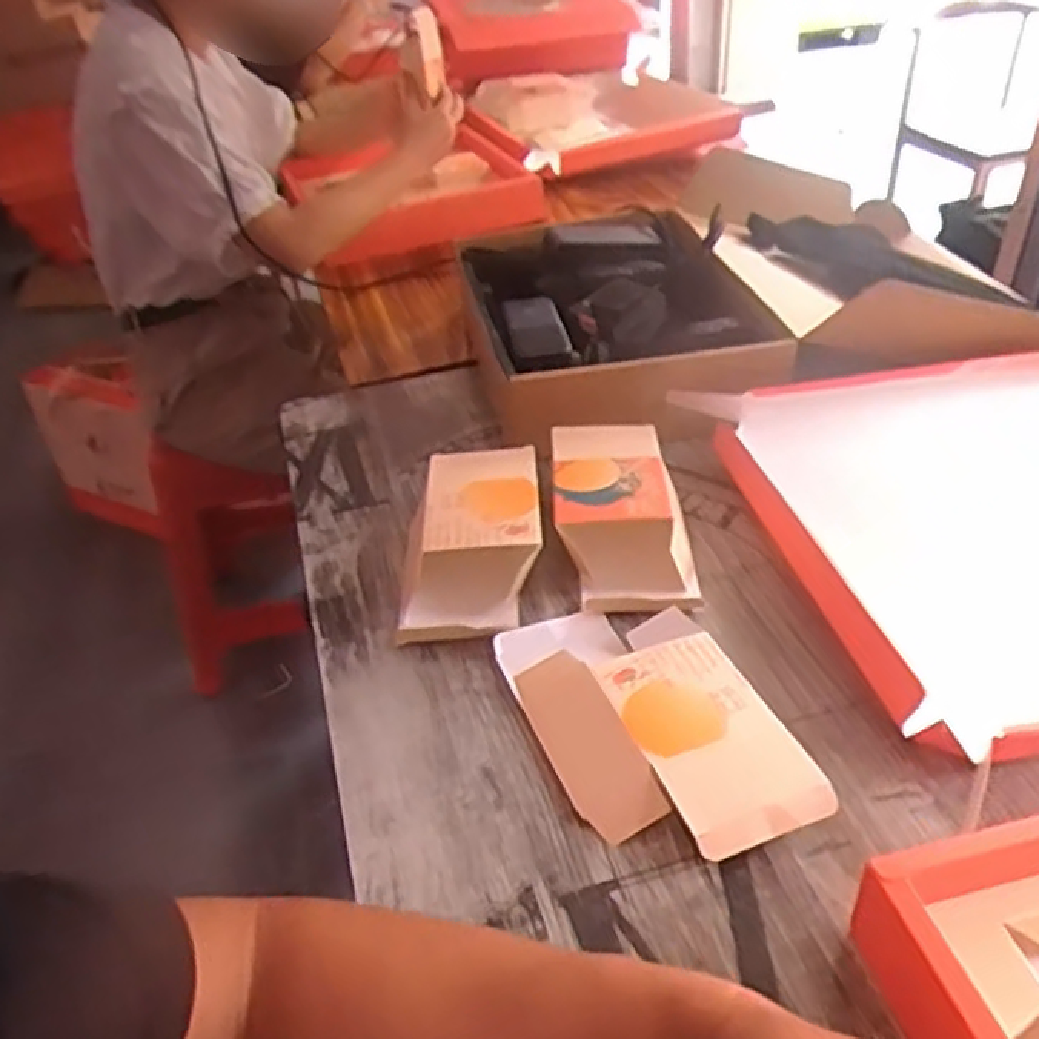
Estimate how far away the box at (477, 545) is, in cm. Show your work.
Edges: (485, 450), (463, 639)
True span ~ 14.3 cm
Span in pixels = sqrt((485 - 463)**2 + (639 - 450)**2) = 190 px
Focal length ~ 920 px
Distance from the camera = focal length * true span / span in pixels = 920 * 14.3 / 190 = 69.2 cm
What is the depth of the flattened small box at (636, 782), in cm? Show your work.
Edges: (585, 612), (720, 862)
True span ~ 17.5 cm
Span in pixels = sqrt((720 - 585)**2 + (862 - 612)**2) = 284 px
Distance from the camera = focal length * true span / span in pixels = 920 * 17.5 / 284 = 56.7 cm
